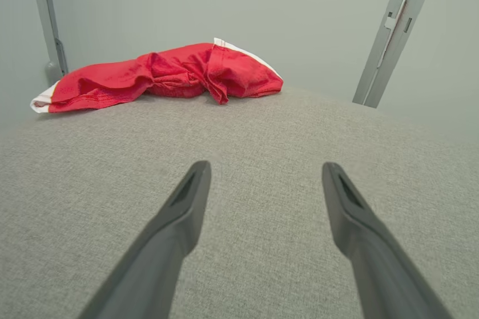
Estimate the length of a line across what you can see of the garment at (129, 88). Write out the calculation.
Physical span ≈ 31.3 cm
Edge pixels: (33, 109), (264, 61)
Span in pixels = √((264 − 33)² + (109 − 61)²) = 236 px
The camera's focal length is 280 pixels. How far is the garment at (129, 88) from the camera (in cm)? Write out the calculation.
Depth = focal length × physical span / span in pixels = 280 × 31.3 / 236 = 37.1 cm
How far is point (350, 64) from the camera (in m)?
0.78
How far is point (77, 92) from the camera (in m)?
0.34
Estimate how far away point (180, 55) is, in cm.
41.2
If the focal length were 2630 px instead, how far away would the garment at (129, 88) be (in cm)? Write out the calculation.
Depth = focal length × physical span / span in pixels = 2630 × 31.3 / 236 = 348.8 cm
